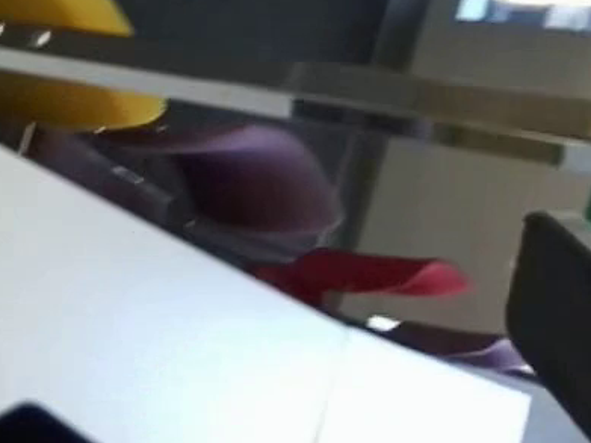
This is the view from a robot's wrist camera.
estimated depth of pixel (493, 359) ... 303 centimetres.
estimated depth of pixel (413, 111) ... 52 centimetres.
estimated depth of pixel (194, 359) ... 153 centimetres.
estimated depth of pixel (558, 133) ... 51 centimetres.
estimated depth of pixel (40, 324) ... 118 centimetres.
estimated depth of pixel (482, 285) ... 405 centimetres.
